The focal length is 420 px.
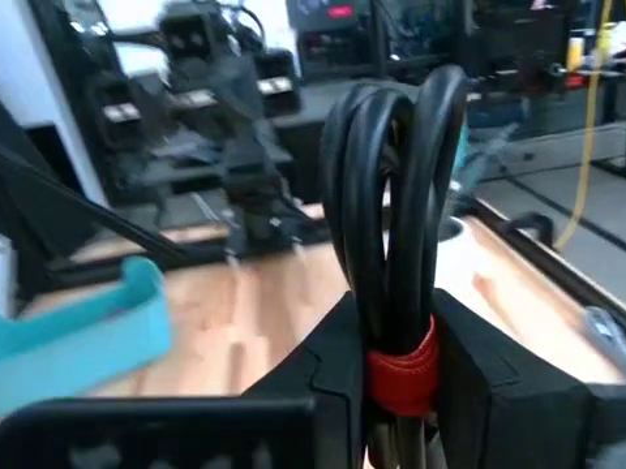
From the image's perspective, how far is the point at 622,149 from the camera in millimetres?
3214

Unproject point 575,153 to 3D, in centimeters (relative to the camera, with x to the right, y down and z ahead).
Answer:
(214.6, -66.6, 324.4)

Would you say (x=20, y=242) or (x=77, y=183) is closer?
(x=20, y=242)

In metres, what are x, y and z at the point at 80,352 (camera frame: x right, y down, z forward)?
(-0.227, 0.116, 0.437)

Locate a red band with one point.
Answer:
[403,378]

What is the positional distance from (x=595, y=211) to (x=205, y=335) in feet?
8.70

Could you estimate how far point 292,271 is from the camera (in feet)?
2.10

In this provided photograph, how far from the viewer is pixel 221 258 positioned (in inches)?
27.85

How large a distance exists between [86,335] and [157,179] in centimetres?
65.6

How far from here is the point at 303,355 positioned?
7.0cm

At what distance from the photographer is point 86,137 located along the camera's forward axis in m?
3.40

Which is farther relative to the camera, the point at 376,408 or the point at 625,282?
the point at 625,282

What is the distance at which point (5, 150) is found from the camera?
62.5 cm

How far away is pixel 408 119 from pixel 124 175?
3.90 meters

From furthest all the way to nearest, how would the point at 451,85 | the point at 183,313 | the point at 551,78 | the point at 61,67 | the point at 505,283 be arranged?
the point at 61,67 > the point at 551,78 > the point at 183,313 > the point at 505,283 > the point at 451,85

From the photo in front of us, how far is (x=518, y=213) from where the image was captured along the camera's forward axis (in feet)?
8.43

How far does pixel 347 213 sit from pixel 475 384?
37 millimetres

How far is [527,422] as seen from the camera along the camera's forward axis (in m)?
0.05
